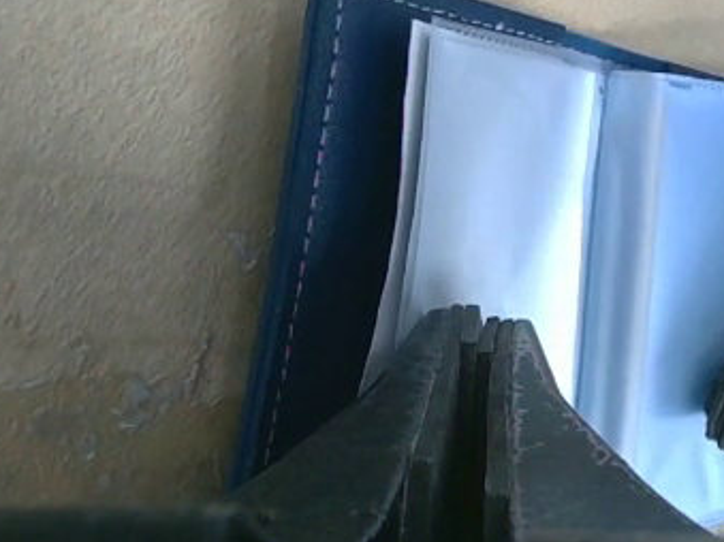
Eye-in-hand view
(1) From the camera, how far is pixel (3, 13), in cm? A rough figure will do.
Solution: About 11 cm.
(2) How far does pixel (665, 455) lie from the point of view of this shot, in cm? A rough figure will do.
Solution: It's about 18 cm away.
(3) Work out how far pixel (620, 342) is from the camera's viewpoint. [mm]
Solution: Its depth is about 173 mm.
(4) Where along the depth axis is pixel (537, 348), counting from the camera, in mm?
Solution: That's 120 mm.
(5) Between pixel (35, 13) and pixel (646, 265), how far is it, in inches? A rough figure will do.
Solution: About 4 in apart.
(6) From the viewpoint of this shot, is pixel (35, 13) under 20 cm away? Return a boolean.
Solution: true
